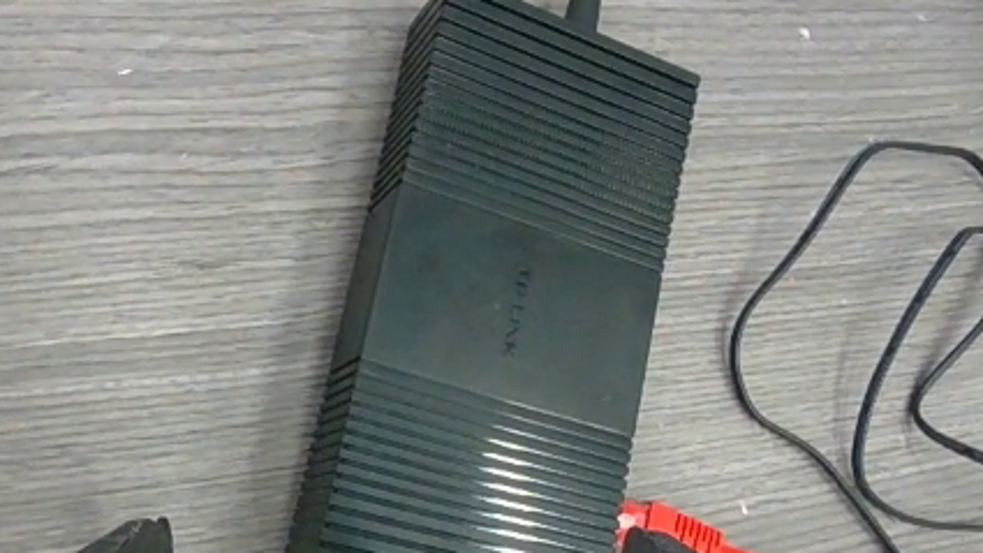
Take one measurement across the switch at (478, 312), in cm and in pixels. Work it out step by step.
True size ≈ 6.7 cm
Opposite edges: (351, 282), (648, 353)
Apparent size = sqrt((648 - 351)^2 + (353 - 282)^2) = 305 px
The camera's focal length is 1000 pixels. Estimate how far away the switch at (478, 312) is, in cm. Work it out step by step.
Distance from the camera = focal length * true size / apparent size = 1000 * 6.7 / 305 = 22.0 cm
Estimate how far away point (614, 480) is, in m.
0.22
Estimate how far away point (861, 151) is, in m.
0.28
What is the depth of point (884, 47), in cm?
28.9
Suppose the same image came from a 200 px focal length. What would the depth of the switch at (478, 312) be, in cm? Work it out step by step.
Distance from the camera = focal length * true size / apparent size = 200 * 6.7 / 305 = 4.4 cm
